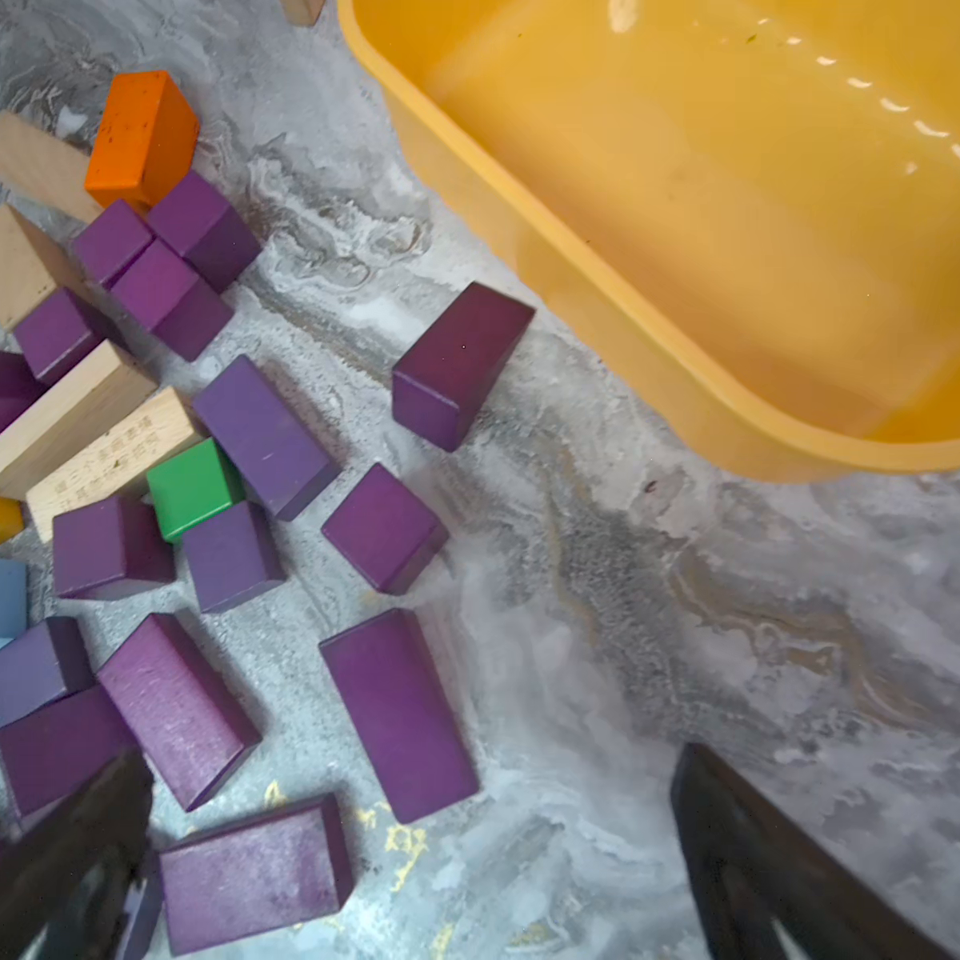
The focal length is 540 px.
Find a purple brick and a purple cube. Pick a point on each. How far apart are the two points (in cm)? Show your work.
Purple brick: at (389, 534), depth ≈ 17.6 cm
Purple cube: at (447, 371), depth ≈ 19.4 cm
Offset in the image plane ≈ 5.7 cm
Depth offset = 19.4 − 17.6 = 1.8 cm
Straight-line distance = √(offset in the image plane² + depth offset²) = √(5.7² + 1.8²) = 6.0 cm
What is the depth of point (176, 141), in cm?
25.7
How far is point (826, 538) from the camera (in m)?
0.17
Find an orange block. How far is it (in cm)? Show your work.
Position in the image: (149, 128)
Edges: (129, 201), (166, 72)
Size in pixels = √((166 − 129)² + (201 − 72)²) = 134 px
Actual size ≈ 6.1 cm
Distance from the camera = focal length × actual size ÷ size in pixels = 540 × 6.1 ÷ 134 = 24.6 cm
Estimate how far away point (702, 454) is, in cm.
17.8
